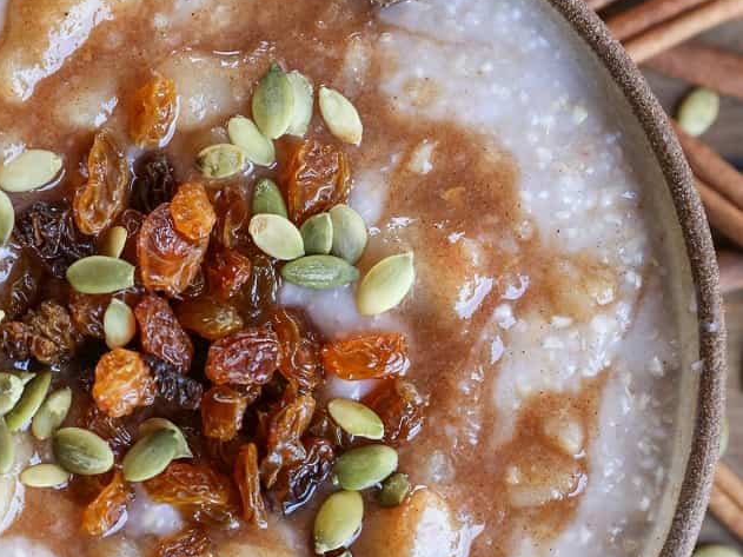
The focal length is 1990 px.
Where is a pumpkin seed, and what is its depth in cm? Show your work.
Position in the image: (320, 271)
Edges: (280, 270), (358, 273)
Apparent size = √((358 − 280)² + (273 − 270)²) = 78 px
Real size ≈ 1.1 cm
Depth = focal length × real size / apparent size = 1990 × 1.1 / 78 = 28.1 cm
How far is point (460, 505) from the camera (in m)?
0.295
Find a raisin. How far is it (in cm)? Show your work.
Position in the image: (101, 185)
Edges: (91, 234), (111, 134)
Apparent size = √((111 − 91)² + (234 − 134)²) = 102 px
Real size ≈ 1.5 cm
Depth = focal length × real size / apparent size = 1990 × 1.5 / 102 = 29.3 cm
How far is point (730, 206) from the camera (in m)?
0.333
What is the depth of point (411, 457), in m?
0.296
